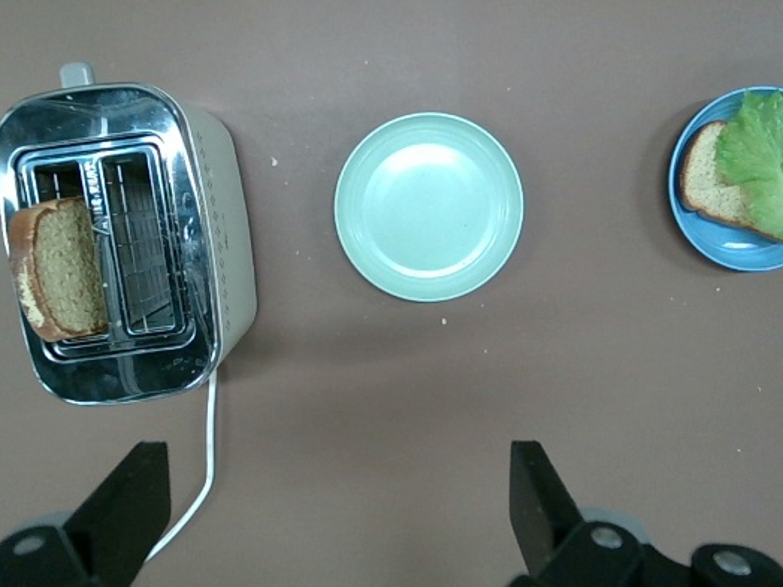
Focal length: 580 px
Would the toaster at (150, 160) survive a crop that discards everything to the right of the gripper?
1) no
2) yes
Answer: 2) yes
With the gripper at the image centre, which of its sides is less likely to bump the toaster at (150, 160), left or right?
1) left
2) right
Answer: 2) right
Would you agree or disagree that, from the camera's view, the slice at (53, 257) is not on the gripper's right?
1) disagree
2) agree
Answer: 2) agree
